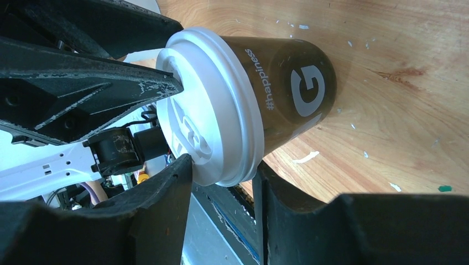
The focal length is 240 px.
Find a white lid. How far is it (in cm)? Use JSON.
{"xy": [209, 116], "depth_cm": 10.9}
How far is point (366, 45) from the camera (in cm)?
14.1
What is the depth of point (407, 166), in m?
0.142
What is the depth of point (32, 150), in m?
0.373
